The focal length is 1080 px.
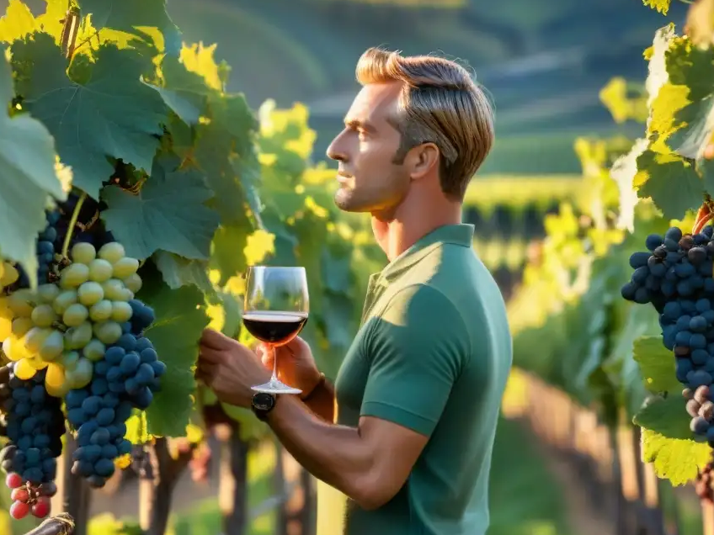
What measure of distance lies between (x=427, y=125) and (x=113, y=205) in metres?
0.79

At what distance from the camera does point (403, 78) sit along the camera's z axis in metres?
2.68

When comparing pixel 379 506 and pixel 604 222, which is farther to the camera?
pixel 604 222

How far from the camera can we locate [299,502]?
1208 centimetres

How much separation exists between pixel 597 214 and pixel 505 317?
543 centimetres

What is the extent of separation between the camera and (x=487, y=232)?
168ft

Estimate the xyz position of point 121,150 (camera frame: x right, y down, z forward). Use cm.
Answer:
(-51, -25, 234)

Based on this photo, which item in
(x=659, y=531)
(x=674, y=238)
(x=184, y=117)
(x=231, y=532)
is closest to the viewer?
(x=674, y=238)

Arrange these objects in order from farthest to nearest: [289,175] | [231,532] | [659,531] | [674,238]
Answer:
[659,531], [231,532], [289,175], [674,238]

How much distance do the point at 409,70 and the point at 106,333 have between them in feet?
3.46

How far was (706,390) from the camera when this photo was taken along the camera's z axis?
6.71ft

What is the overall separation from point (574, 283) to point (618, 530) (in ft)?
16.2

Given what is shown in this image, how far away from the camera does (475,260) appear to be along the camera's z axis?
8.72 feet

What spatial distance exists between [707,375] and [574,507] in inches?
664

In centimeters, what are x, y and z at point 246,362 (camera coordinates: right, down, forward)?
(-26, 22, 250)

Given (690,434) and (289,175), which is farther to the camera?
(289,175)

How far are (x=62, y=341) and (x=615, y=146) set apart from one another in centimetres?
920

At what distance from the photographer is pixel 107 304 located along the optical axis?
2093 millimetres

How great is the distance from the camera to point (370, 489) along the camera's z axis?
2.32m

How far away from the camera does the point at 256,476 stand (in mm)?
21096

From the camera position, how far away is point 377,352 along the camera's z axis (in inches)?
95.4

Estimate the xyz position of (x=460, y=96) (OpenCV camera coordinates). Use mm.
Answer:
(262, -431, 2700)

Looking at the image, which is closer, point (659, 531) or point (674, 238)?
point (674, 238)
